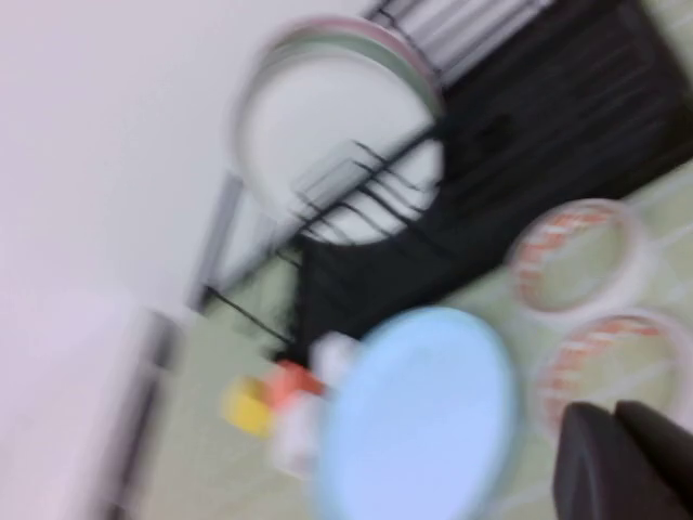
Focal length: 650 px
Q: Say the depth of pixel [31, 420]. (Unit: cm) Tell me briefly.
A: The range from the camera to pixel [31, 420] is 113.7 centimetres.
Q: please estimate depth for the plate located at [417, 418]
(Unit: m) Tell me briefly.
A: The distance from the camera to the plate located at [417, 418] is 0.474 metres.
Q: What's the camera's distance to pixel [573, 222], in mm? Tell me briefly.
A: Pixel [573, 222] is at a depth of 457 millimetres.
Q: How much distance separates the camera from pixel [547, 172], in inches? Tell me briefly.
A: Seen from the camera, pixel [547, 172] lies at a depth of 19.3 inches.
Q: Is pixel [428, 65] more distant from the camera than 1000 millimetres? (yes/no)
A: no
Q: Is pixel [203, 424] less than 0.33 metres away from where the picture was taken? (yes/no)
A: no
